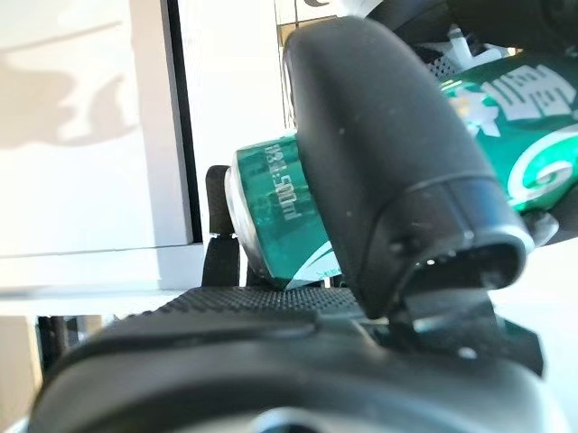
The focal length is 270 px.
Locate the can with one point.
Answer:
(270,207)

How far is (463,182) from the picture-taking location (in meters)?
0.044

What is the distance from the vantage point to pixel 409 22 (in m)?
0.157

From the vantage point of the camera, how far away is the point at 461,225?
0.138ft

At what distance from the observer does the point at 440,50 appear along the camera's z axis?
0.151 metres

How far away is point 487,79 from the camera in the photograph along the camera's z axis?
0.374ft

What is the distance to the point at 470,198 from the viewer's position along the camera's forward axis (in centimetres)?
4.3
